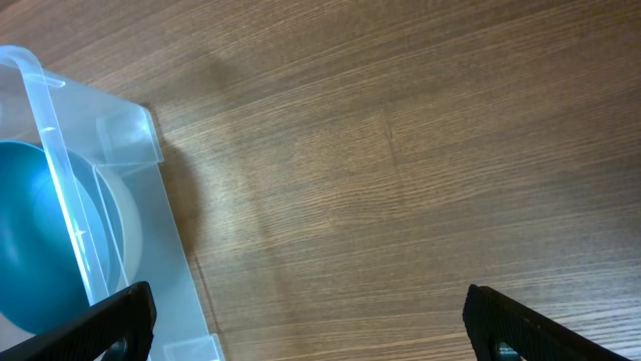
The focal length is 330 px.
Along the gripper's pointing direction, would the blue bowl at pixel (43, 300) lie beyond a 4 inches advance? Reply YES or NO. YES.
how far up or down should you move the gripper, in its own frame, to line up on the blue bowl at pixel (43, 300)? 8.0 inches down.
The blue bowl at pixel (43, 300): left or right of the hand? Left.
